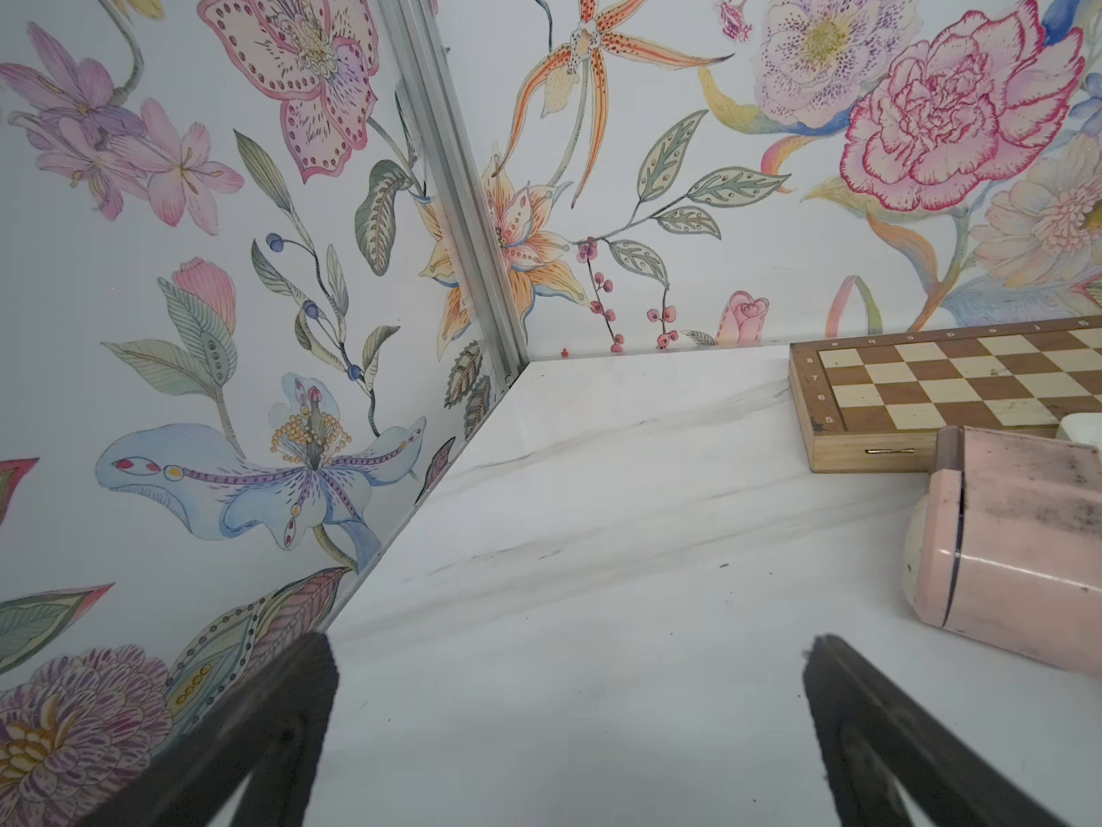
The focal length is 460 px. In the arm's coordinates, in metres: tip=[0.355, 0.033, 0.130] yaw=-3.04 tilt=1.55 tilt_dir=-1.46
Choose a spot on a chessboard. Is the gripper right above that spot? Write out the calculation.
Chessboard: at (1003, 380)
Going straight down, the gripper lands: below the image
Gap right in the image ≈ 0.248 m
Gap up in the image ≈ 0.200 m
Image right, in the arm's axes = (cos(yaw), sin(yaw)) = (cos(-3.04), sin(-3.04)) = (-0.995, -0.101)
Image up, in the arm's axes = (-sin(yaw), cos(yaw)) = (0.101, -0.995)
Move = gap right * image right + gap up * image up = 0.248 * (-0.995, -0.101) + 0.200 * (0.101, -0.995) = (-0.227, -0.224) m
Target = tip + move = (0.355, 0.033) + (-0.227, -0.224) = (0.128, -0.191) m
Distance to move = sqrt((-0.227)^2 + (-0.224)^2) = 0.319 m
Lined up (within 0.02 m)? 0.319 >= 0.02, so no
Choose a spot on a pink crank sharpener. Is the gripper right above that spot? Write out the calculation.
Pink crank sharpener: at (1025, 544)
Going straight down, the gripper lands: below the image
Gap right in the image ≈ 0.157 m
Gap up in the image ≈ 0.072 m
Image right, in the arm's axes = (cos(yaw), sin(yaw)) = (cos(-3.04), sin(-3.04)) = (-0.995, -0.101)
Image up, in the arm's axes = (-sin(yaw), cos(yaw)) = (0.101, -0.995)
Move = gap right * image right + gap up * image up = 0.157 * (-0.995, -0.101) + 0.072 * (0.101, -0.995) = (-0.149, -0.087) m
Target = tip + move = (0.355, 0.033) + (-0.149, -0.087) = (0.206, -0.054) m
Distance to move = sqrt((-0.149)^2 + (-0.087)^2) = 0.173 m
Lined up (within 0.02 m)? 0.173 >= 0.02, so no
